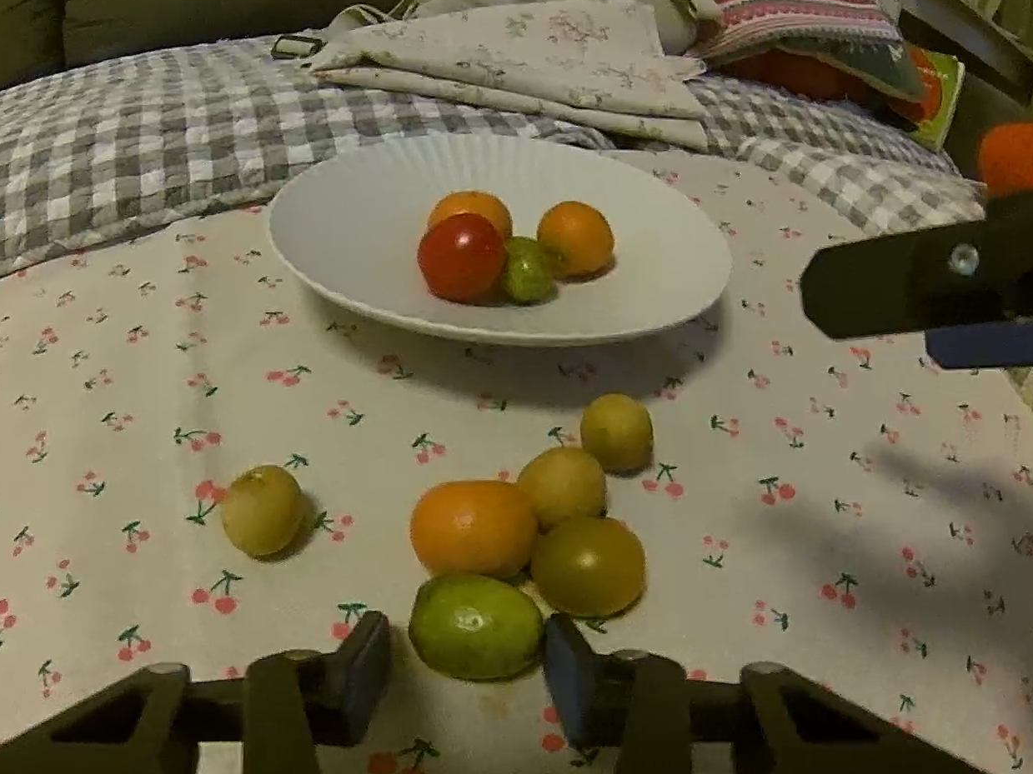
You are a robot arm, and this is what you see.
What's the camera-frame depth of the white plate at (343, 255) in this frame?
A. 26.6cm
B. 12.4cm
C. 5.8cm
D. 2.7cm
A. 26.6cm
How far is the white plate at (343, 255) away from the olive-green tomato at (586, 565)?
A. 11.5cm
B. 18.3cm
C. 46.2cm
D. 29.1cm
B. 18.3cm
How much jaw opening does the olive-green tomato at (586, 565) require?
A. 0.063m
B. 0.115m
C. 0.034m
C. 0.034m
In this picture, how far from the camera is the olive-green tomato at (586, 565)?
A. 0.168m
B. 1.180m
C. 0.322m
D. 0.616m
A. 0.168m
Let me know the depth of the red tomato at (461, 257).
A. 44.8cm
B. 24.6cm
B. 24.6cm
